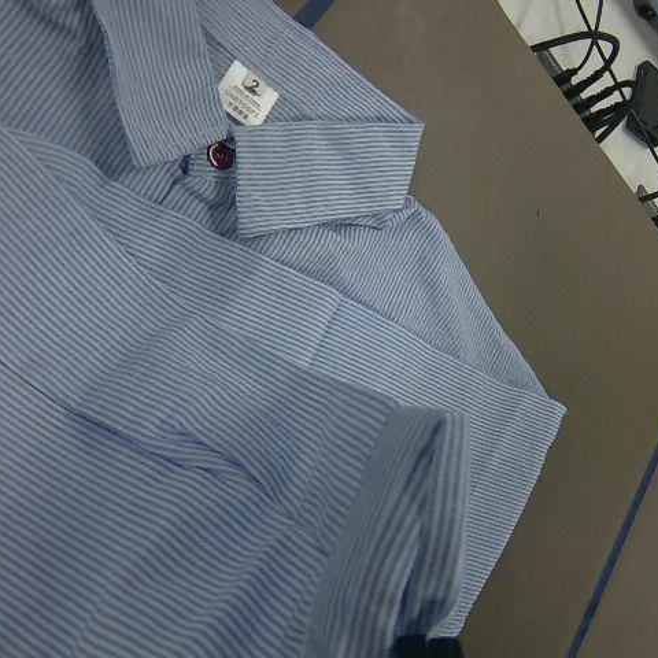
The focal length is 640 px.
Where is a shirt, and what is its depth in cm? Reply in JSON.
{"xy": [298, 257], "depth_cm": 31.4}
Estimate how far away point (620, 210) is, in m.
0.466
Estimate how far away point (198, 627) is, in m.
0.282
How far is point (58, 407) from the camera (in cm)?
25.7
